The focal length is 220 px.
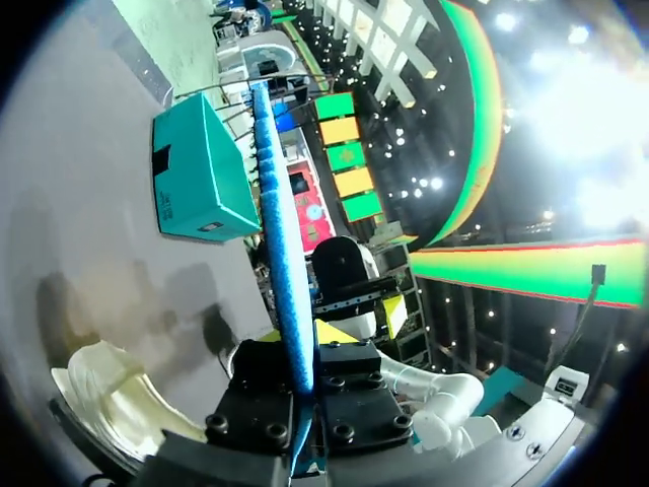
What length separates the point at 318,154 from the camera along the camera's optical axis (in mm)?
6661

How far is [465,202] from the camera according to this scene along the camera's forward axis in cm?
403.7

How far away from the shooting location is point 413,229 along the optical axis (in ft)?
20.028

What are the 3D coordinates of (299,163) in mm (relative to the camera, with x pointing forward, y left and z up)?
(6626, 577, 2558)

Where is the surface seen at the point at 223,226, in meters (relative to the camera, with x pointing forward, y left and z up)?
(0.490, 0.229, 0.039)

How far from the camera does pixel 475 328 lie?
13.596 ft

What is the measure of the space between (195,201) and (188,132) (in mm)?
159

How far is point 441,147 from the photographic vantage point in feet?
13.861

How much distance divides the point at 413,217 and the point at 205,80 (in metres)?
6.560

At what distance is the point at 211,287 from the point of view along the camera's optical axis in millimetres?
499

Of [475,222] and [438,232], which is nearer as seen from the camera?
[475,222]

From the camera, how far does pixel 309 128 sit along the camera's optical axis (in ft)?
21.451

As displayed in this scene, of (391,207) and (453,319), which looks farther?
(391,207)

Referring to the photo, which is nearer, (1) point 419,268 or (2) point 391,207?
(1) point 419,268

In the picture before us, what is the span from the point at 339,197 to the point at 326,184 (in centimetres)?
60.2

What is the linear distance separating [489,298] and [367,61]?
24.099ft

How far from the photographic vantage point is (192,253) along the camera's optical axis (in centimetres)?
45.3
